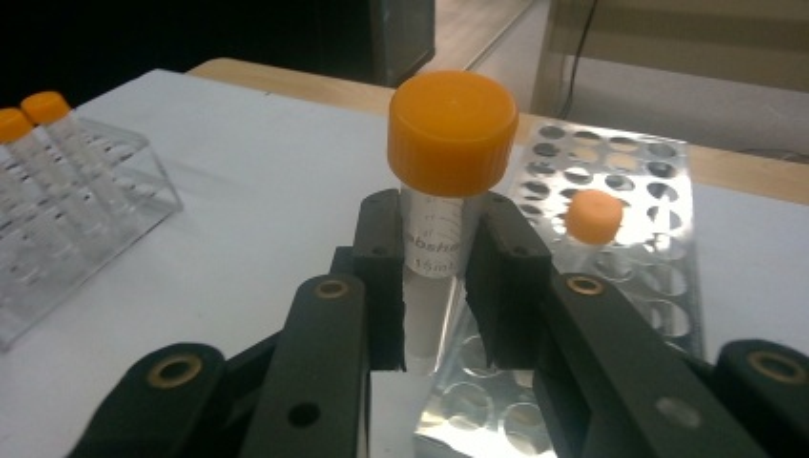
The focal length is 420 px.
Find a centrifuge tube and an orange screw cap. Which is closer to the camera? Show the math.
Centrifuge tube: pixel (594, 214), depth ≈ 15.1 cm
Orange screw cap: pixel (453, 109), depth ≈ 6.4 cm
Compare the depths: 6.4 < 15.1
Closer to the camera: orange screw cap
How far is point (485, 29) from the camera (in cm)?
254.6
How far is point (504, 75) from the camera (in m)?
2.074
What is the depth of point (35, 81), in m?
0.793
